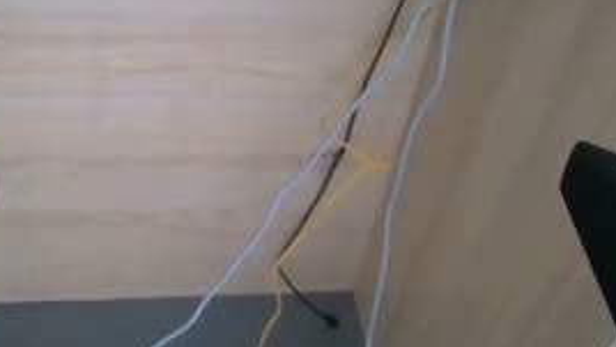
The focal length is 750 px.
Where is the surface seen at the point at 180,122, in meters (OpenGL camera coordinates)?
(-0.171, 0.065, -1.024)

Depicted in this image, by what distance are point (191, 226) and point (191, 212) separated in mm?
30

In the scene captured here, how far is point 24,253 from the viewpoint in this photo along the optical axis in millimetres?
1152

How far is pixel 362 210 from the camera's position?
1.184 metres

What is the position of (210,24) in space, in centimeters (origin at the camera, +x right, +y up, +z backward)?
(-11.8, 17.8, -93.0)

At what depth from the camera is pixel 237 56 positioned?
0.968m

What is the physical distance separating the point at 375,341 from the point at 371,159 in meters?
0.293

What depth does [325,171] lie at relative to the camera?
1.118m

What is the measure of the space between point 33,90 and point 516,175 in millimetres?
582

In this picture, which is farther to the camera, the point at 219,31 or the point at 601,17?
the point at 219,31

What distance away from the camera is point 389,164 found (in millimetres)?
1121

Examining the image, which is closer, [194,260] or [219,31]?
[219,31]

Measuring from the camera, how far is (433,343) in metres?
0.999

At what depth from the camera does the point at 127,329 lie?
1.225 meters

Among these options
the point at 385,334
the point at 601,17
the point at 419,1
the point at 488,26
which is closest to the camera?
the point at 601,17

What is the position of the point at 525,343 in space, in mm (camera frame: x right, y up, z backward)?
(211, -169, -780)

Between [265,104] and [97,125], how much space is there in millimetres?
224

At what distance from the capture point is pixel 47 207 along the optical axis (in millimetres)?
1091

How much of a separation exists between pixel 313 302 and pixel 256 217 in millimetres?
215

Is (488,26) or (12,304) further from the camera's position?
(12,304)

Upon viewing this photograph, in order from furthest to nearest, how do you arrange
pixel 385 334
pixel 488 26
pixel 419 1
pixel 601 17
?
pixel 385 334 > pixel 419 1 > pixel 488 26 > pixel 601 17

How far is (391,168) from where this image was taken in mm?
1121

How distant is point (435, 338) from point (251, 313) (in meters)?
0.379
